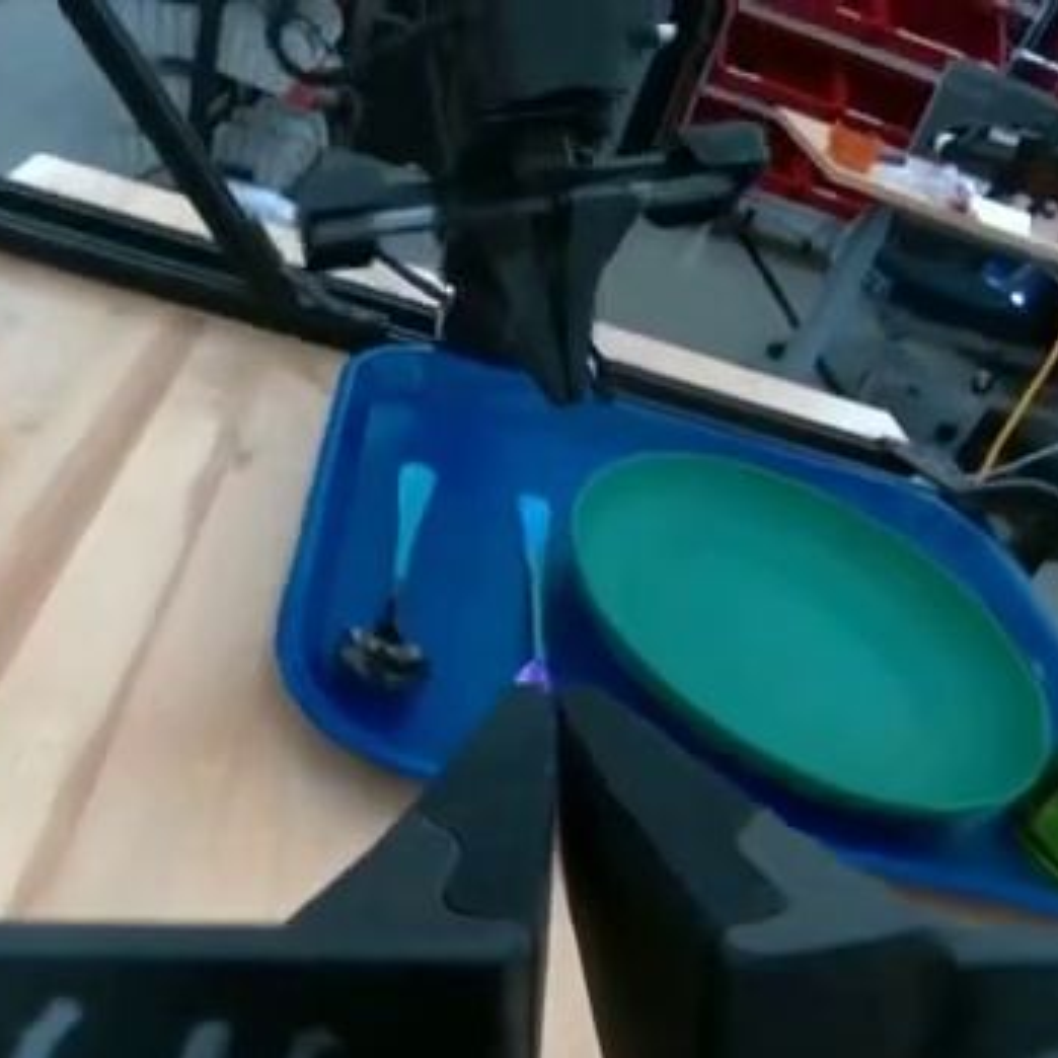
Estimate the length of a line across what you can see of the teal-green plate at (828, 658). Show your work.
Physical size ~ 23.6 cm
Edges: (585, 493), (1025, 786)
Size in pixels = sqrt((1025 - 585)**2 + (786 - 493)**2) = 529 px
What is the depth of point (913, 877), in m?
0.385
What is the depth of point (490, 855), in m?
0.067
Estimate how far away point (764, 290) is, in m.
3.651
